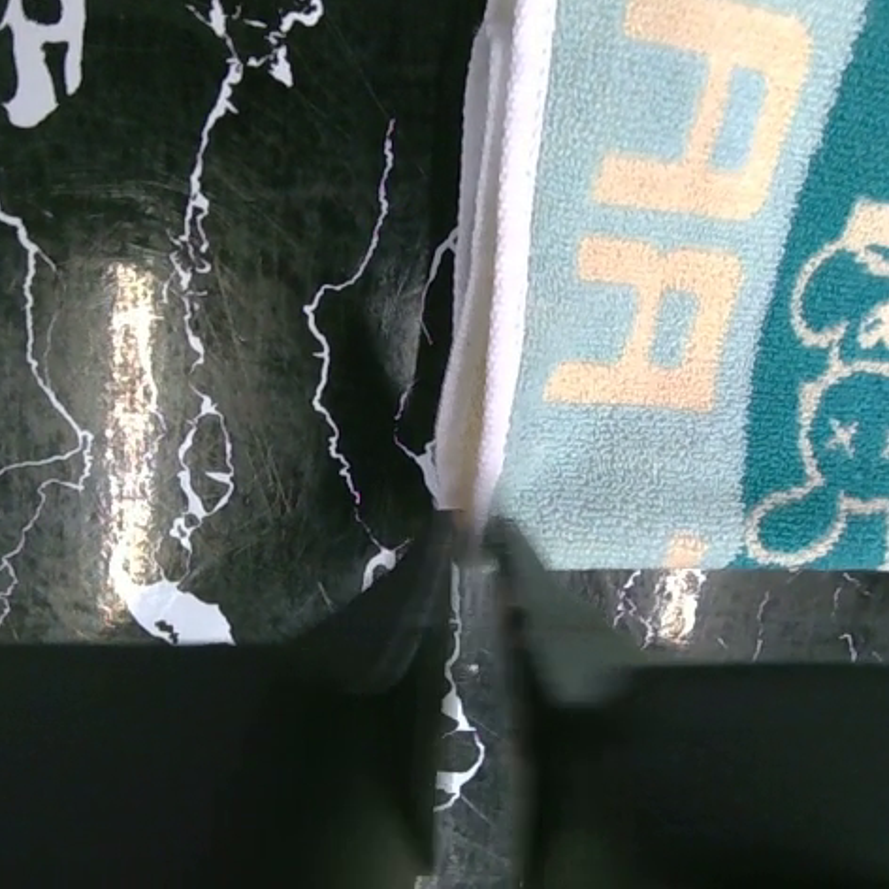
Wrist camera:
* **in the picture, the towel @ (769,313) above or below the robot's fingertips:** above
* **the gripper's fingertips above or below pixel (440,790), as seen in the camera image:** above
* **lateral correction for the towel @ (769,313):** right
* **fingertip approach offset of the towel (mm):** 39
